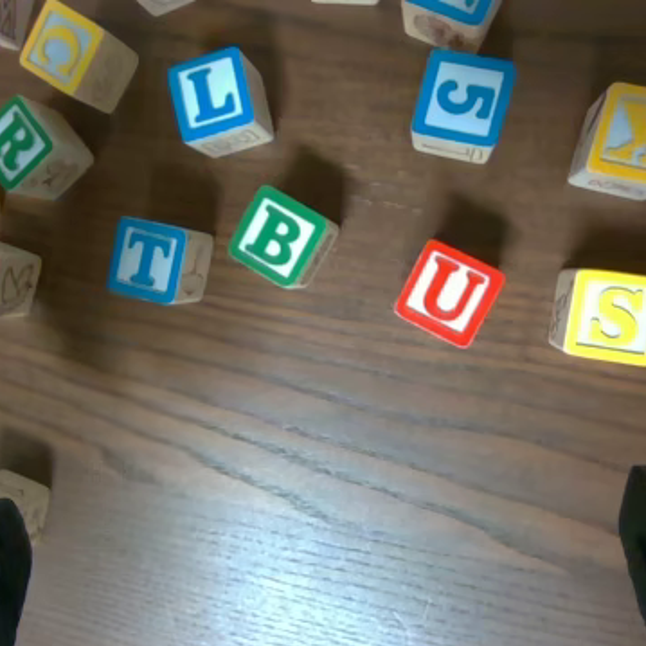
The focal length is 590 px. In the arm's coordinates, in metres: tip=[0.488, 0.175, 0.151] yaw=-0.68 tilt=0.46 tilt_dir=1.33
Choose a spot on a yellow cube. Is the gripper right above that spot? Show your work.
Yellow cube: at (609, 317)
Where the gripper would land: (384, 399)
Offset right in the picture ≈ 0.078 m
Offset up in the picture ≈ 0.035 m
Picture right, in the arm's axes = (cos(yaw), sin(yaw)) = (cos(-0.68), sin(-0.68)) = (0.778, -0.629)
Picture up, in the arm's axes = (-sin(yaw), cos(yaw)) = (0.629, 0.778)
Move = offset right × picture right + offset up × picture up = 0.078 × (0.778, -0.629) + 0.035 × (0.629, 0.778) = (0.083, -0.022) m
New position = tip + move = (0.488, 0.175) + (0.083, -0.022) = (0.571, 0.153) m
Distance to move = √(0.083² + (-0.022)²) = 0.086 m
Lined up (within 0.02 m)? 0.086 ≥ 0.02, so no
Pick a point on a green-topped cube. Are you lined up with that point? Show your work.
Green-topped cube: at (285, 236)
Where the gripper would land: (384, 399)
Offset right in the picture ≈ -0.034 m
Offset up in the picture ≈ 0.065 m
Picture right, in the arm's axes = (cos(yaw), sin(yaw)) = (cos(-0.68), sin(-0.68)) = (0.778, -0.629)
Picture up, in the arm's axes = (-sin(yaw), cos(yaw)) = (0.629, 0.778)
Move = offset right × picture right + offset up × picture up = -0.034 × (0.778, -0.629) + 0.065 × (0.629, 0.778) = (0.014, 0.072) m
New position = tip + move = (0.488, 0.175) + (0.014, 0.072) = (0.502, 0.247) m
Distance to move = √(0.014² + 0.072²) = 0.073 m
Lined up (within 0.02 m)? 0.073 ≥ 0.02, so no
